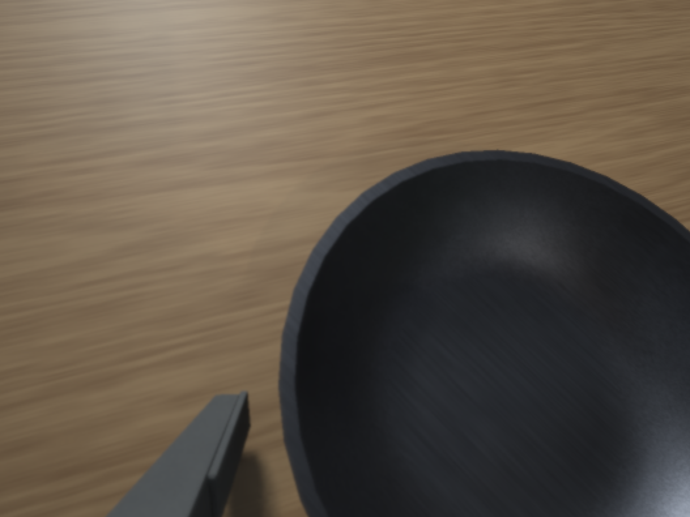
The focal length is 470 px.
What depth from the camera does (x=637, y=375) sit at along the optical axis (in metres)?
0.119

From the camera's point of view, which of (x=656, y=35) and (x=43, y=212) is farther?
(x=656, y=35)

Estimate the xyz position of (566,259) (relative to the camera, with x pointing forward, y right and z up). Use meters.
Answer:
(0.127, 0.060, 0.000)

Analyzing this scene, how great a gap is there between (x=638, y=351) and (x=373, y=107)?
0.104 meters

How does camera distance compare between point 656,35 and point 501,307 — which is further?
point 656,35

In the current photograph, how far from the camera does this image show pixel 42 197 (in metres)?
0.125

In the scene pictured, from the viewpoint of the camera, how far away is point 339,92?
155mm

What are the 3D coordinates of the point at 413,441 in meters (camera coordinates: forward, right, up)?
(0.107, 0.016, -0.042)

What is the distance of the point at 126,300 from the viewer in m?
0.116

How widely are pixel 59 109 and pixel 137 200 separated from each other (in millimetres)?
40

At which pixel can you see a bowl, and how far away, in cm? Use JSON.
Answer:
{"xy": [518, 379], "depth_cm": 11.7}

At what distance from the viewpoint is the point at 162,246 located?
12.4 cm

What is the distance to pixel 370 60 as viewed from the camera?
163 millimetres

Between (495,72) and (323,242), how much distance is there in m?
0.109

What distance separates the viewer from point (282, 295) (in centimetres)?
12.2

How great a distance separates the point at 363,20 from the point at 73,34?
0.317 feet

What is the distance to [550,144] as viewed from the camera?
15.7 cm
